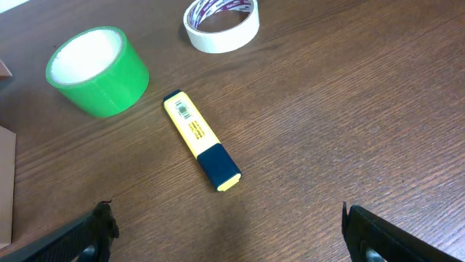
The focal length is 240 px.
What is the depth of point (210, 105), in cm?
24.3
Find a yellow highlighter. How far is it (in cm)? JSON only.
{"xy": [219, 166], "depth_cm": 18.9}
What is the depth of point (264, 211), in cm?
18.1
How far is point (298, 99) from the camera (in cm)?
22.7
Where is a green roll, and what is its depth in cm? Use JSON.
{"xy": [102, 72], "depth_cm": 22.1}
